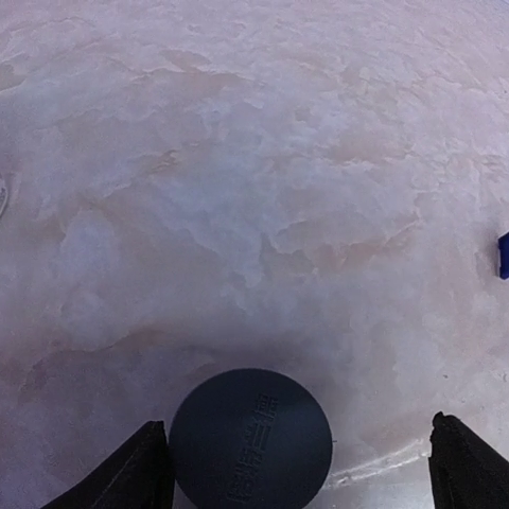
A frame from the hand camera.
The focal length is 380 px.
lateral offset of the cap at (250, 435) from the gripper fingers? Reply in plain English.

The left/right displacement of the cap at (250, 435) relative to the tool tip is 1.5 cm to the left.

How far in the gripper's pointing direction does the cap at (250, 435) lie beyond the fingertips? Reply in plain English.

In the gripper's forward direction, the gap from the tips to the cap at (250, 435) measures 0.6 cm.

